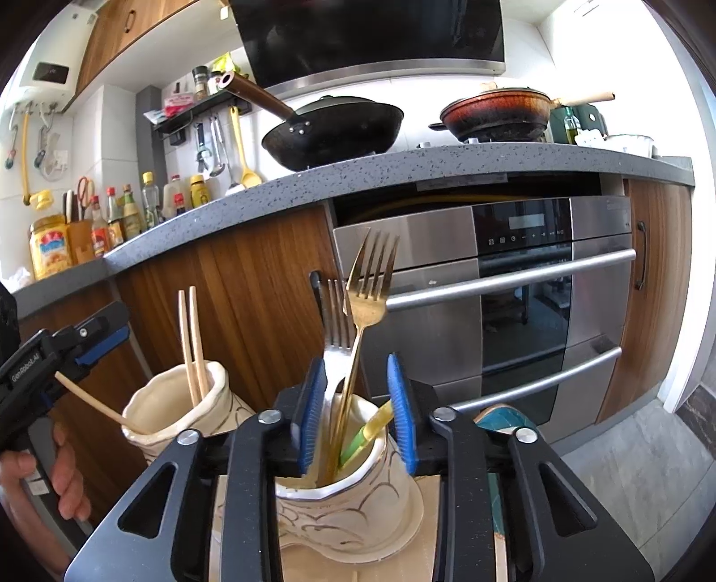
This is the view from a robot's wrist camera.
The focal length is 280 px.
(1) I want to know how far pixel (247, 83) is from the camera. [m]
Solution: About 0.299 m.
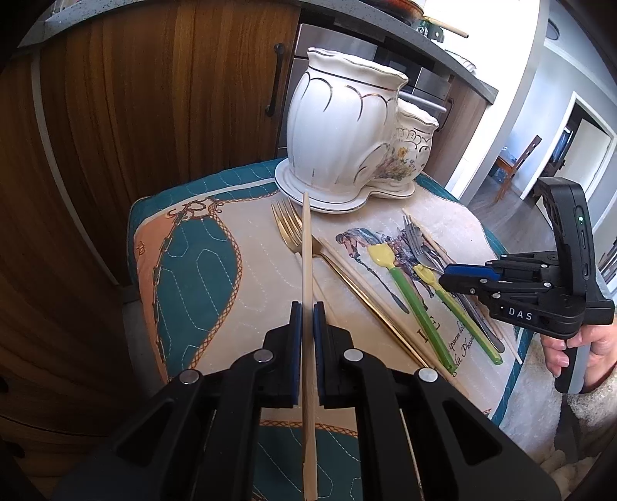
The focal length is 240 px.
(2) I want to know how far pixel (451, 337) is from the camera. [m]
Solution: About 0.171 m.
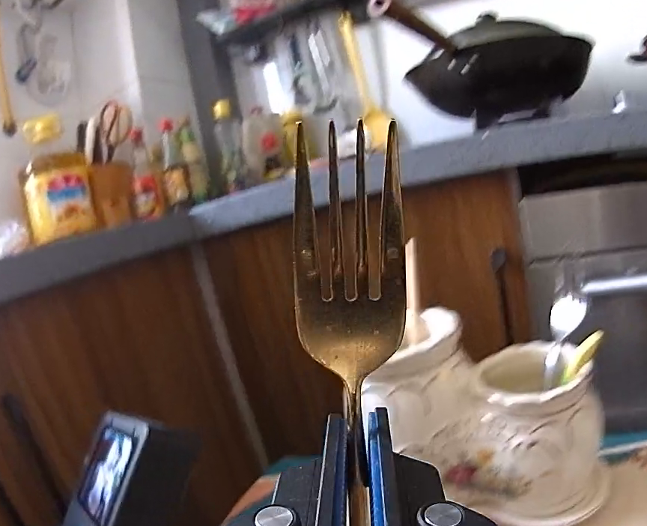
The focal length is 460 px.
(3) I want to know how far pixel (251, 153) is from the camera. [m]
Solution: About 1.103 m.
